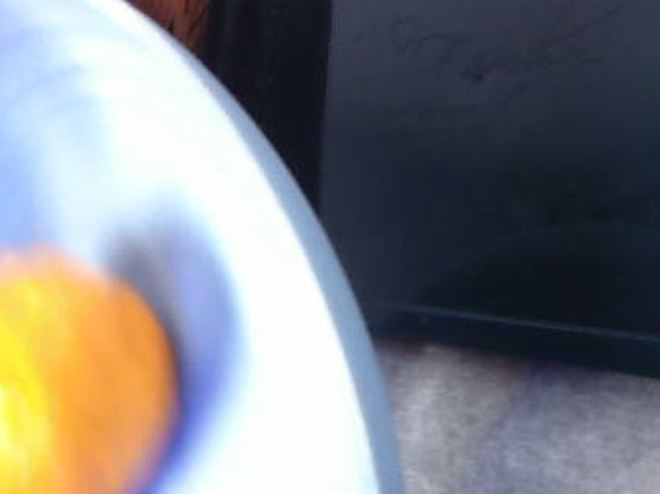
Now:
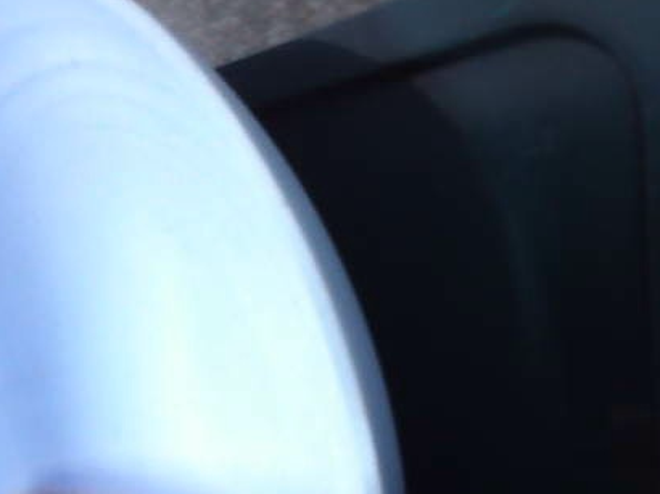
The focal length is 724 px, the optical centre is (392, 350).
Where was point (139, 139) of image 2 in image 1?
out of view
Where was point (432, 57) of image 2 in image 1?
out of view
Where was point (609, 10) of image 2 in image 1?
out of view
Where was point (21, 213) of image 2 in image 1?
out of view
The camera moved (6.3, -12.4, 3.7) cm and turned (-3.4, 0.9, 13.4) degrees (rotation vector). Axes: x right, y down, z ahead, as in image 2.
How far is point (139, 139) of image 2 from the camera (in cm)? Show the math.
Same point in image 1: out of view, so can't triangulate
Estimated depth: about 15.0 cm
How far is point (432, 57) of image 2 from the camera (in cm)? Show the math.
Same point in image 1: out of view, so can't triangulate
Estimated depth: about 12.2 cm
